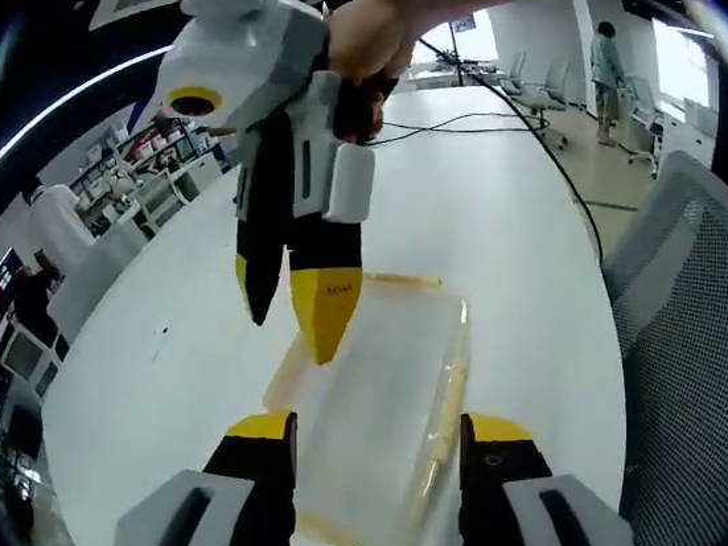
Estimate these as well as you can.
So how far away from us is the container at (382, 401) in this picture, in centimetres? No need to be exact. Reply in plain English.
The image puts the container at (382, 401) at a depth of 21 centimeters.
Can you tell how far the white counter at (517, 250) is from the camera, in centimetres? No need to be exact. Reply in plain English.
The white counter at (517, 250) lies at roughly 29 centimeters from the camera.
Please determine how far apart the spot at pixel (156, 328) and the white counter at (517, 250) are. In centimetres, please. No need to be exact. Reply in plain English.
The vector from the spot at pixel (156, 328) to the white counter at (517, 250) has a length of 56 centimeters.
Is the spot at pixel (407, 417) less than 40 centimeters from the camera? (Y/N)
Y
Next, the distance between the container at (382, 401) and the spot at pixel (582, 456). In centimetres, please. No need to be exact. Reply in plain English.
The 3D distance between the container at (382, 401) and the spot at pixel (582, 456) comes to 17 centimeters.
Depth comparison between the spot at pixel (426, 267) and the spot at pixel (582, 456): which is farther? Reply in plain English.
Of the spot at pixel (426, 267) and the spot at pixel (582, 456), the more remote from the camera is the spot at pixel (426, 267).
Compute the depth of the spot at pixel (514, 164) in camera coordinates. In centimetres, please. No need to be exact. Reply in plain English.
Measured from the camera, the spot at pixel (514, 164) is 45 centimeters away.
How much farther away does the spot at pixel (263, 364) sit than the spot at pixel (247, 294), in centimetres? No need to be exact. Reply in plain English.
Taking the spot at pixel (247, 294) as the reference, the spot at pixel (263, 364) is farther away by 10 centimeters.
